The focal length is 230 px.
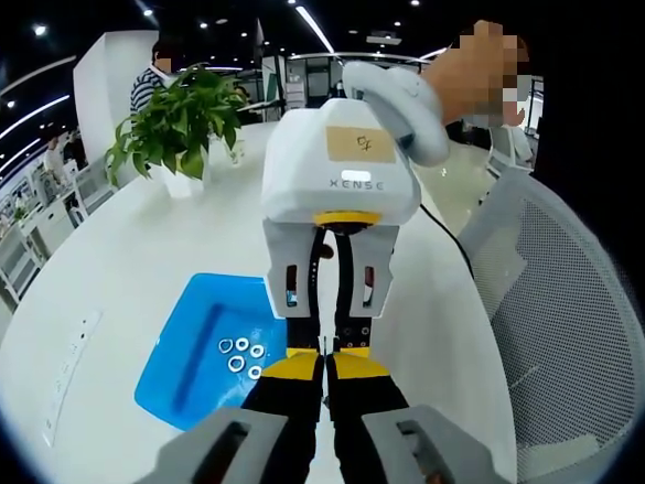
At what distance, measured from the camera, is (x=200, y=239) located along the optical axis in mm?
384

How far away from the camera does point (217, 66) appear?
3.98 meters

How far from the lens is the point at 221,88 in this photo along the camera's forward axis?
16.39 inches

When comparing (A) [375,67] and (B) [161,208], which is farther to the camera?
(B) [161,208]

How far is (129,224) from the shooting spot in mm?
462

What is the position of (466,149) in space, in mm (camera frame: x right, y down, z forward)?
(2931, -1907, 3808)

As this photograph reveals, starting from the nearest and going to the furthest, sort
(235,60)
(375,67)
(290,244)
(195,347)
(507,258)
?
1. (375,67)
2. (290,244)
3. (195,347)
4. (507,258)
5. (235,60)

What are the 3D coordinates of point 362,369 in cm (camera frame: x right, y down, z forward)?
(1.6, 5.2, 8.4)

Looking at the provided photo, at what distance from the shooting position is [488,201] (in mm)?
294

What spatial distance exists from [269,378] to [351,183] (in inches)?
3.05

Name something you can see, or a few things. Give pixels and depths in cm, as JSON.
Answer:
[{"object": "container", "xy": [191, 364], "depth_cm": 19.7}]

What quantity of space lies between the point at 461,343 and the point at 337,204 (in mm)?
233

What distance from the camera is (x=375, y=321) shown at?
24.5 cm

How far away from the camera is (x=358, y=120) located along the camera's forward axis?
79mm

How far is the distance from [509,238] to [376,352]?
25.0cm

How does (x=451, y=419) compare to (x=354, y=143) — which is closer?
(x=354, y=143)

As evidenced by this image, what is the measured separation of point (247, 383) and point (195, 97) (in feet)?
1.85

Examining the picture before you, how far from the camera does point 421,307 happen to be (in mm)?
254
